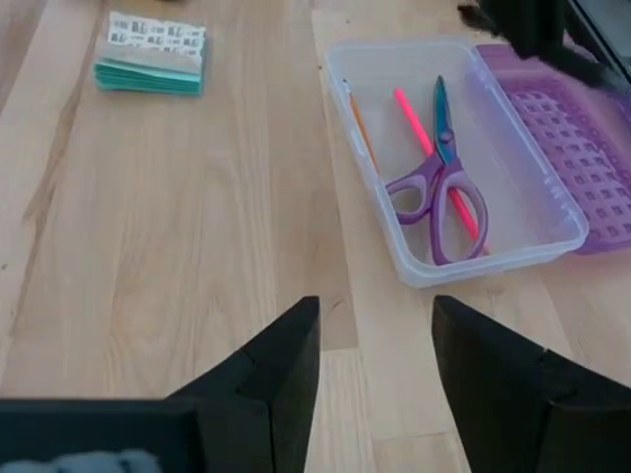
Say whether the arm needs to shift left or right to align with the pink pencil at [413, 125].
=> Right
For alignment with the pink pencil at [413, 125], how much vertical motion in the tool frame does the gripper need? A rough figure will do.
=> Up: 2 cm
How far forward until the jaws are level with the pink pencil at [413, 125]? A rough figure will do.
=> 26 cm
